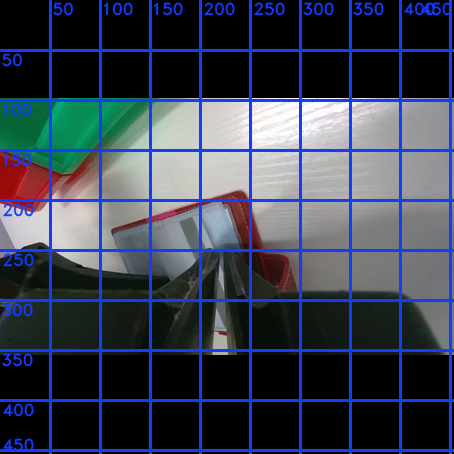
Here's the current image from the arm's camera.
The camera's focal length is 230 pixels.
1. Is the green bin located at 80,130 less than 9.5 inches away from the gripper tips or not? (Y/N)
Y.
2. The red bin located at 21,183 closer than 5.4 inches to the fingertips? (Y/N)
N.
